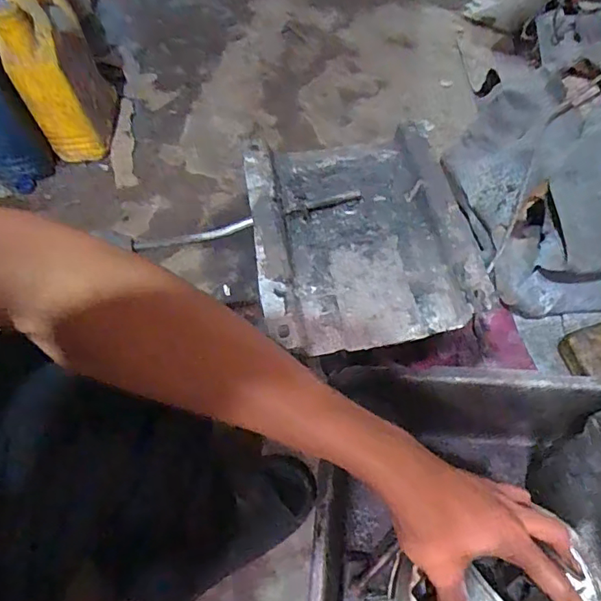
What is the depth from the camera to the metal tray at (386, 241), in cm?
45.5
